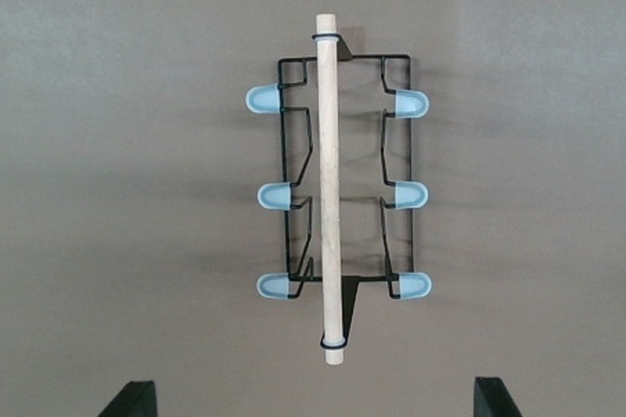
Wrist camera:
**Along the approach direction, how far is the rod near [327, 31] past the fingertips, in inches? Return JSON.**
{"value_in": 8.2}

